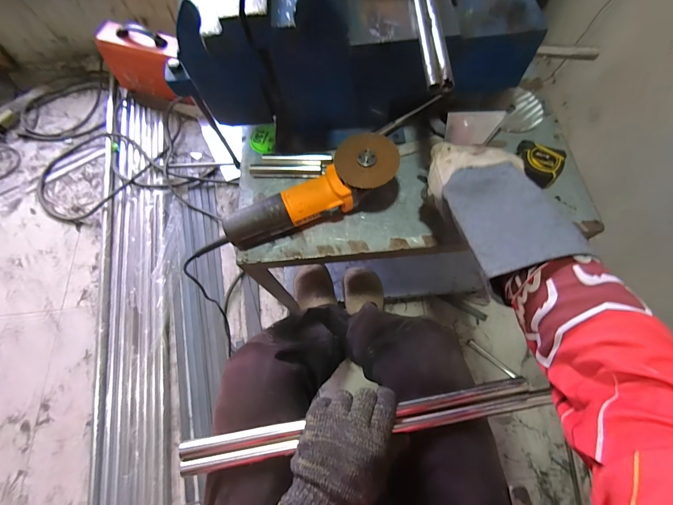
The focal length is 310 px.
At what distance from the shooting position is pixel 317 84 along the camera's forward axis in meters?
0.491

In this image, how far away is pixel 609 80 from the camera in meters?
0.881

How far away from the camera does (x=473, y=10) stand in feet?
1.458

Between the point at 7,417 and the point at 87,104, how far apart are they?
1.182 meters

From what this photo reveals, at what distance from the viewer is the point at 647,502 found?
0.175 meters

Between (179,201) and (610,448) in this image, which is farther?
(179,201)

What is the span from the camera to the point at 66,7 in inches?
47.82

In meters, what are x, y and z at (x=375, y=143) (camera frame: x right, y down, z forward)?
(0.059, -0.163, 0.454)

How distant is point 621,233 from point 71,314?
1.742m

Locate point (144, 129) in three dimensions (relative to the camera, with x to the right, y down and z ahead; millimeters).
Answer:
(-778, -501, 1253)

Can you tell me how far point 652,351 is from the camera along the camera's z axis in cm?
21.4

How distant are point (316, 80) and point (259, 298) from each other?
72.1 cm

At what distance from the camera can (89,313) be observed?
3.420 ft

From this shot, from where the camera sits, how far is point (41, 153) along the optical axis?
50.26 inches

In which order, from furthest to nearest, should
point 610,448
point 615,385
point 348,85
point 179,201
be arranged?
point 179,201, point 348,85, point 615,385, point 610,448

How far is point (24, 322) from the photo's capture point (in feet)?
3.399

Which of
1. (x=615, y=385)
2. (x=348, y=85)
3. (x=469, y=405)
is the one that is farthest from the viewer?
(x=348, y=85)

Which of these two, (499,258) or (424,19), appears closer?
(499,258)

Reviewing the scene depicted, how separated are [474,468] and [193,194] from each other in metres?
1.174

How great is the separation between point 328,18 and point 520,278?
1.290 ft

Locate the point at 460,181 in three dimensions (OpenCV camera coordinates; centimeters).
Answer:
(14.8, -8.5, 35.9)

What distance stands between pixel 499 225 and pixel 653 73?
896 mm

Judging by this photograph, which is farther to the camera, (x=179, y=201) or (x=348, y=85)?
(x=179, y=201)
